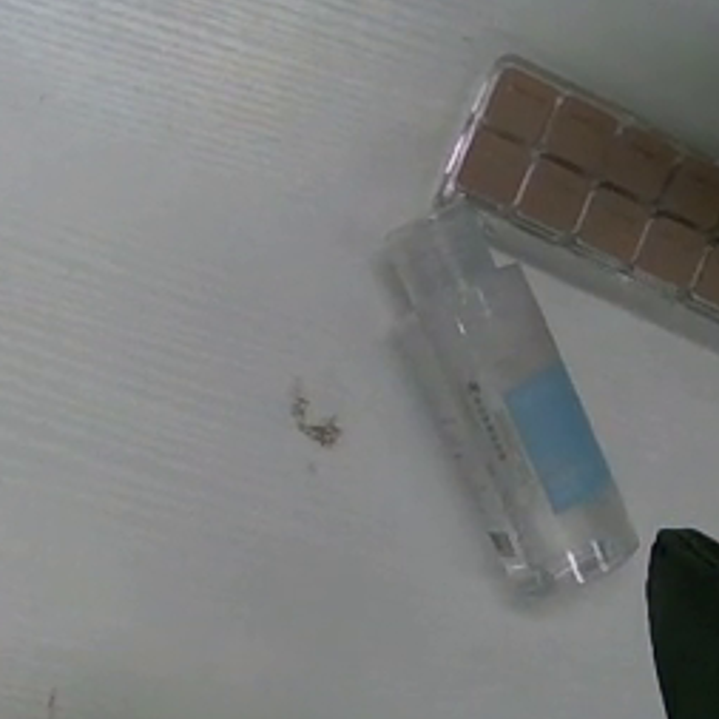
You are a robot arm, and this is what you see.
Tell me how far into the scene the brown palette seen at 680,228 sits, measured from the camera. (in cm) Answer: about 34.5 cm
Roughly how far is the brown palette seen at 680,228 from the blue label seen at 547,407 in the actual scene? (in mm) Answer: about 79 mm
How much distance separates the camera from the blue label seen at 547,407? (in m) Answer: about 0.314 m
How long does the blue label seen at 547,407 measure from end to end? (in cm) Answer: about 3.8 cm
